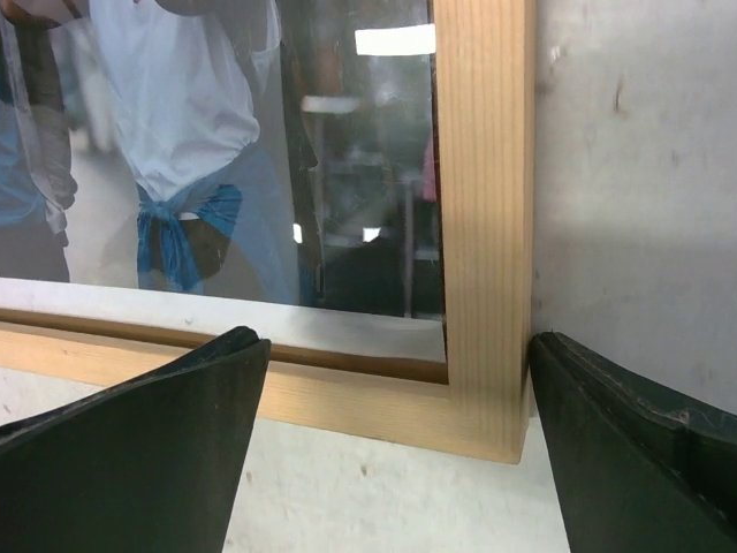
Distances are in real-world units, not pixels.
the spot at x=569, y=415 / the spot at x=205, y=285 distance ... 14.1 centimeters
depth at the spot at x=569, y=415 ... 11.3 centimeters
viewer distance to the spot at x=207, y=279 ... 19.5 centimeters
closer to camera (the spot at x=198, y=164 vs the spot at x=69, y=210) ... the spot at x=198, y=164
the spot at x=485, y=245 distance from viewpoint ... 13.1 centimeters
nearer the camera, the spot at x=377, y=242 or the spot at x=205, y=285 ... the spot at x=377, y=242
